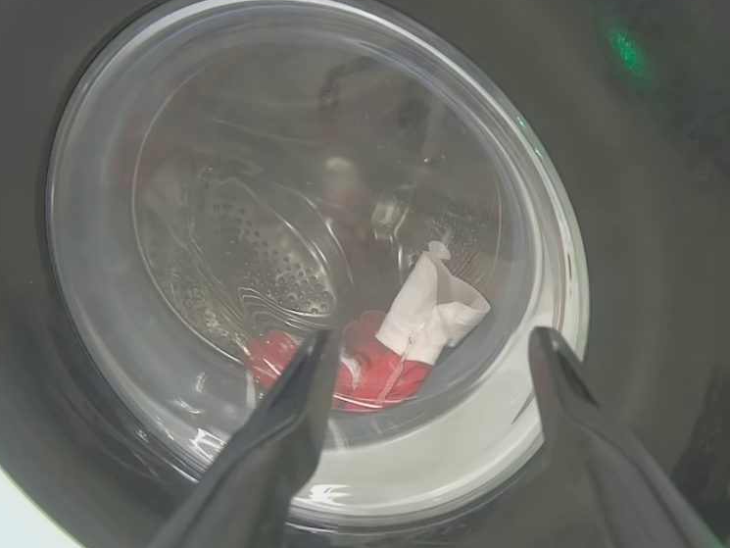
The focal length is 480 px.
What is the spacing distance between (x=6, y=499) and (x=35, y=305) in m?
0.185

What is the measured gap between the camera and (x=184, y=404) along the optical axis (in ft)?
1.253

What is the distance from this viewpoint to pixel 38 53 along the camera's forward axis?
267 millimetres

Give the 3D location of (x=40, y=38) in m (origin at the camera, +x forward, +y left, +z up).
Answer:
(0.262, 0.162, 0.118)

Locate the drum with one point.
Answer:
[245,256]

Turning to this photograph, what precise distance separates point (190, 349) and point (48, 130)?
188 mm

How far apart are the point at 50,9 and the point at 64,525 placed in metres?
0.336

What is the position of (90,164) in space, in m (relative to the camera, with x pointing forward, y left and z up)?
(0.323, 0.170, 0.068)

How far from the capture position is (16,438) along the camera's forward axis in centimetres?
33.0

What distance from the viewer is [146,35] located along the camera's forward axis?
26.8cm

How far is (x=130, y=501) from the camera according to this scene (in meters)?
0.350

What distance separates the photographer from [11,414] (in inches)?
12.82

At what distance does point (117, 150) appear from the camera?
1.075ft

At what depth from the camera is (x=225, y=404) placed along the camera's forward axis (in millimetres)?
396
